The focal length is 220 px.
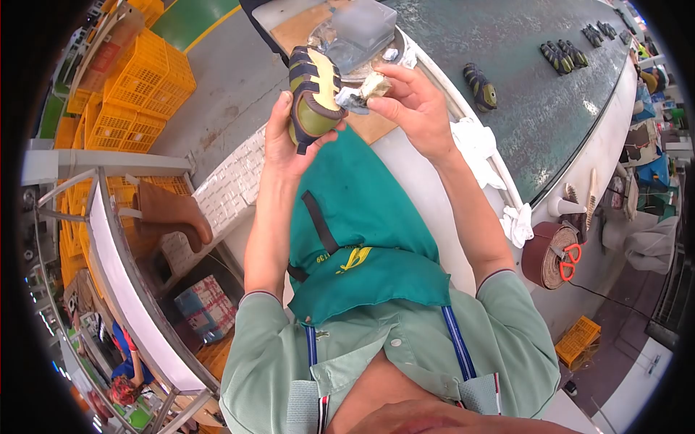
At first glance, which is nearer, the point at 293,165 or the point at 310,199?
the point at 293,165

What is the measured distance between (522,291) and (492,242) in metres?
0.096

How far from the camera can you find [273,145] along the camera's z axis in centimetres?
24.1

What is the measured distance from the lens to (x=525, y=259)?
0.521m

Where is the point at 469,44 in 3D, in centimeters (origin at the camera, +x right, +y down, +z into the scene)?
(34.0, -54.2, 48.8)

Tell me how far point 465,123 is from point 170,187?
149.0 centimetres

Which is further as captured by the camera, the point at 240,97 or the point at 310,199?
the point at 240,97

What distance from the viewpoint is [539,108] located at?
0.517 meters

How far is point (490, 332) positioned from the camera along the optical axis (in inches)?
7.13

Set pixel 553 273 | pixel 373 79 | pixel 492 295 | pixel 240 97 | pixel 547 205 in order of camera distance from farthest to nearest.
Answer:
1. pixel 240 97
2. pixel 547 205
3. pixel 553 273
4. pixel 492 295
5. pixel 373 79

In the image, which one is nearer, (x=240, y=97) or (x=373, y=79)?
(x=373, y=79)

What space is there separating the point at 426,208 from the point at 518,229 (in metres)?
0.278

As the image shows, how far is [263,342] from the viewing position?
0.664 ft

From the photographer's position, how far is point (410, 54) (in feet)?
1.400

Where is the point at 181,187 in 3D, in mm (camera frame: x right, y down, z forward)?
(-1166, -173, 1072)

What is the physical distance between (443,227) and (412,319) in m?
0.337

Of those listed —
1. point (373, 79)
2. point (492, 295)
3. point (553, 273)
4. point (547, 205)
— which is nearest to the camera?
point (373, 79)

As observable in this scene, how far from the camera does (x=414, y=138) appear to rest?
0.748ft

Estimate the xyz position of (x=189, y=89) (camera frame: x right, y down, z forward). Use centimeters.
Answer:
(-114.9, -82.6, 95.8)

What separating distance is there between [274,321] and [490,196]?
0.557 metres

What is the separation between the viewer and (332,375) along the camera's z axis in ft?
0.476

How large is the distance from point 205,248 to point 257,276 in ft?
3.175

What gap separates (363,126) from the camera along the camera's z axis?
0.484 meters
